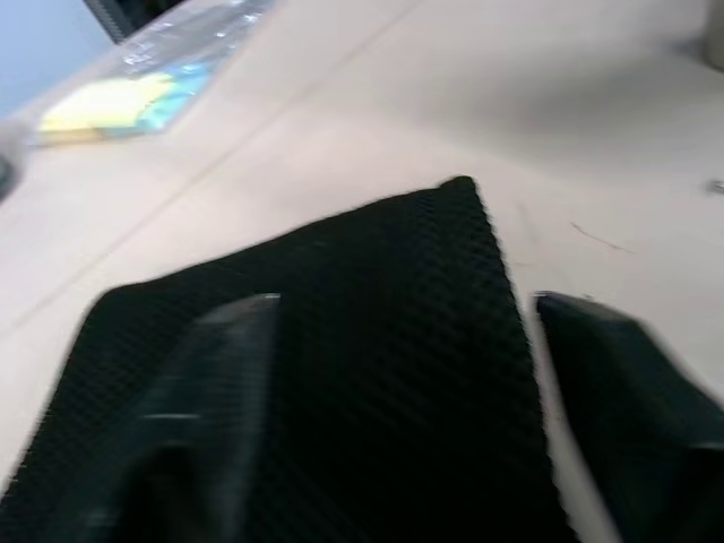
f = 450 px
**Question:** Compute the depth of the surface at (415,334) in camera coordinates. Use centimeters.
**Answer:** 9.5 cm

**Question:** Not the pixel distance, the real one: how far is the surface at (9,342) from the surface at (415,334), in centimeters?
**Answer:** 20.5 cm

**Question:** I'm wondering how far the surface at (604,268) is from the surface at (65,282). Use centimeters.
**Answer:** 23.7 cm

**Question:** Looking at this photo, what's the depth of the surface at (194,382), in centimeters?
**Answer:** 6.4 cm

